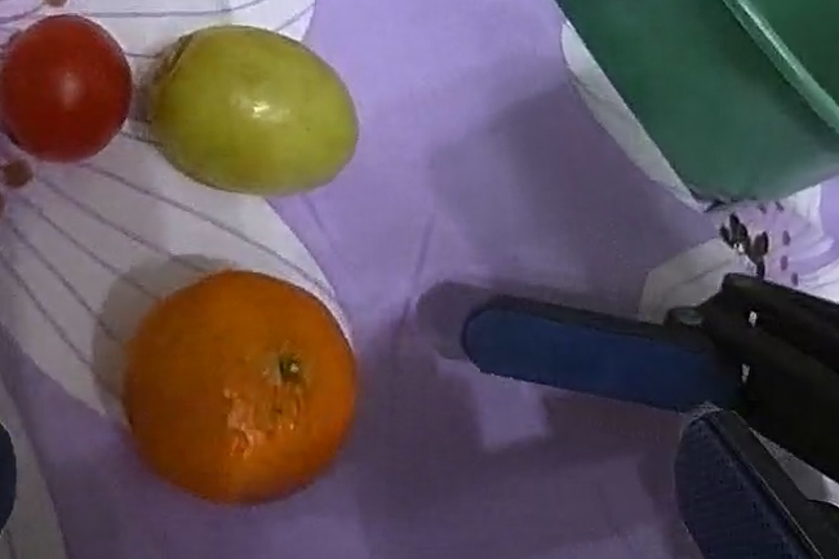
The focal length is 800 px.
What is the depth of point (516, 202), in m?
0.20
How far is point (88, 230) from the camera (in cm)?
15.8
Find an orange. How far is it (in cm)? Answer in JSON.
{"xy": [242, 384], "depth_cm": 12.4}
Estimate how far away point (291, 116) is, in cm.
16.4
